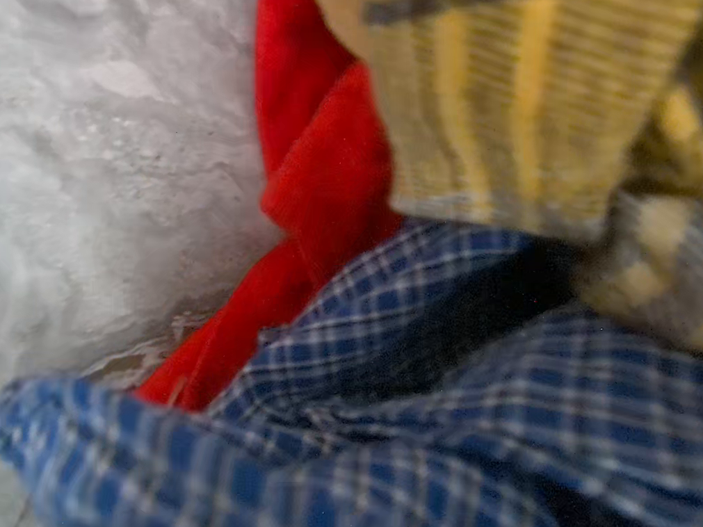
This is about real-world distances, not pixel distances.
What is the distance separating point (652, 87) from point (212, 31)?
10.6 cm

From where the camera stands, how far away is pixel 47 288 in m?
0.096

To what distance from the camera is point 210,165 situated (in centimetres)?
12.4

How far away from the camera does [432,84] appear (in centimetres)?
6.4

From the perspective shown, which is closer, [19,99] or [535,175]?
[535,175]

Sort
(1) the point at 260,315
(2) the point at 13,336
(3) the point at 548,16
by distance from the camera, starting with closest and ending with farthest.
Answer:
1. (3) the point at 548,16
2. (2) the point at 13,336
3. (1) the point at 260,315

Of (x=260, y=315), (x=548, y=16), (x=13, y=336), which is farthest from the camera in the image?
(x=260, y=315)

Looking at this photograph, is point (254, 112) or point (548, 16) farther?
point (254, 112)

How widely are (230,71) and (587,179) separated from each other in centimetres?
9.7

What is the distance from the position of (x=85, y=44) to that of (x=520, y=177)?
9.9 cm

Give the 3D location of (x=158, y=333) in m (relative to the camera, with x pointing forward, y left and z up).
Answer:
(0.113, 0.050, -0.017)

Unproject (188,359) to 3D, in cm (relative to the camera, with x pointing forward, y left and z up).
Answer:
(10.8, 4.0, -2.2)

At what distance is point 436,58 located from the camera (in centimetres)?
6.1

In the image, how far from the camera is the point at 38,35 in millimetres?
95

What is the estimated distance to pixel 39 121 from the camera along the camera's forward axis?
0.312 feet

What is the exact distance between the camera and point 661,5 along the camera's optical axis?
0.053 meters

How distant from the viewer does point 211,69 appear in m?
0.124

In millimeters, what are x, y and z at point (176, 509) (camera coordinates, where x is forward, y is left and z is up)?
(53, 21, -27)

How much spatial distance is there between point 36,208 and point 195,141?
0.043 m

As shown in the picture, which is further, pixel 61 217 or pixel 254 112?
pixel 254 112

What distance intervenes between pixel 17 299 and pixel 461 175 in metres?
0.094

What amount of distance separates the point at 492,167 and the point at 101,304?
0.292 feet

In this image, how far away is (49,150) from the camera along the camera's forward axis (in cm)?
9.6
